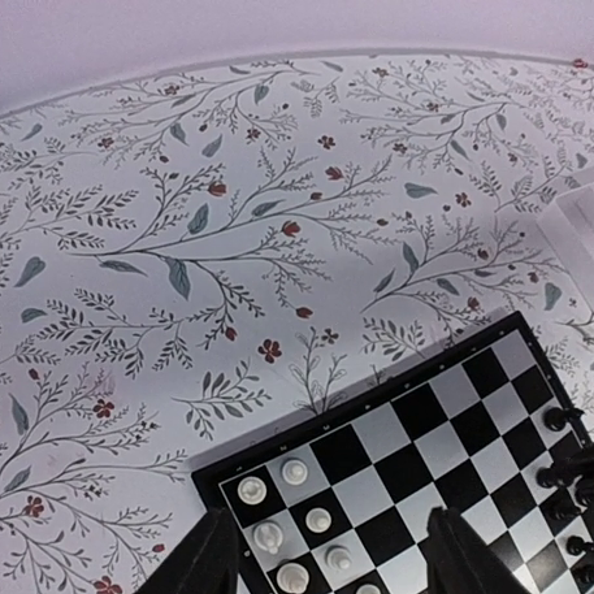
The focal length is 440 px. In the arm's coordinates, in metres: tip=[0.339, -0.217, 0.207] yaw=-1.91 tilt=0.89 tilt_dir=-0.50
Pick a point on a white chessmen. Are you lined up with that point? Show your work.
White chessmen: pixel (293, 577)
Spot straight below the gripper: (277, 506)
Error right in the picture ≈ 0.009 m
Error up in the picture ≈ -0.046 m
Picture right, in the arm's axes = (cos(yaw), sin(yaw)) = (cos(-1.91), sin(-1.91)) = (-0.333, -0.943)
Picture up, in the arm's axes = (-sin(yaw), cos(yaw)) = (0.943, -0.333)
Move = error right * picture right + error up * picture up = 0.009 * (-0.333, -0.943) + (-0.046) * (0.943, -0.333) = (-0.046, 0.007) m
New position = tip + move = (0.339, -0.217) + (-0.046, 0.007) = (0.293, -0.210) m
Distance to move = sqrt((-0.046)^2 + 0.007^2) = 0.047 m
Lined up (within 0.02 m)? 0.047 >= 0.02, so no
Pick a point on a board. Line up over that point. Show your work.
Board: pixel (452, 436)
Spot straight below the gripper: (277, 506)
Error right in the picture ≈ 0.122 m
Error up in the picture ≈ 0.046 m
Picture right, in the arm's axes = (cos(yaw), sin(yaw)) = (cos(-1.91), sin(-1.91)) = (-0.333, -0.943)
Picture up, in the arm's axes = (-sin(yaw), cos(yaw)) = (0.943, -0.333)
Move = error right * picture right + error up * picture up = 0.122 * (-0.333, -0.943) + 0.046 * (0.943, -0.333) = (0.003, -0.130) m
New position = tip + move = (0.339, -0.217) + (0.003, -0.130) = (0.342, -0.347) m
Distance to move = sqrt(0.003^2 + (-0.130)^2) = 0.130 m
Already lined up (within 0.02 m)? 0.130 >= 0.02, so no
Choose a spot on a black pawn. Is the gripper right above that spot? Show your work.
Black pawn: pixel (576, 546)
Spot straight below the gripper: (277, 506)
Error right in the picture ≈ 0.224 m
Error up in the picture ≈ -0.049 m
Picture right, in the arm's axes = (cos(yaw), sin(yaw)) = (cos(-1.91), sin(-1.91)) = (-0.333, -0.943)
Picture up, in the arm's axes = (-sin(yaw), cos(yaw)) = (0.943, -0.333)
Move = error right * picture right + error up * picture up = 0.224 * (-0.333, -0.943) + (-0.049) * (0.943, -0.333) = (-0.121, -0.195) m
New position = tip + move = (0.339, -0.217) + (-0.121, -0.195) = (0.218, -0.412) m
Distance to move = sqrt((-0.121)^2 + (-0.195)^2) = 0.229 m
Lined up (within 0.02 m)? 0.229 >= 0.02, so no
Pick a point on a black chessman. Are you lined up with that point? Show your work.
Black chessman: pixel (556, 419)
Spot straight below the gripper: (277, 506)
Error right in the picture ≈ 0.213 m
Error up in the picture ≈ 0.055 m
Picture right, in the arm's axes = (cos(yaw), sin(yaw)) = (cos(-1.91), sin(-1.91)) = (-0.333, -0.943)
Picture up, in the arm's axes = (-sin(yaw), cos(yaw)) = (0.943, -0.333)
Move = error right * picture right + error up * picture up = 0.213 * (-0.333, -0.943) + 0.055 * (0.943, -0.333) = (-0.019, -0.219) m
New position = tip + move = (0.339, -0.217) + (-0.019, -0.219) = (0.320, -0.436) m
Distance to move = sqrt((-0.019)^2 + (-0.219)^2) = 0.220 m
Lined up (within 0.02 m)? 0.220 >= 0.02, so no
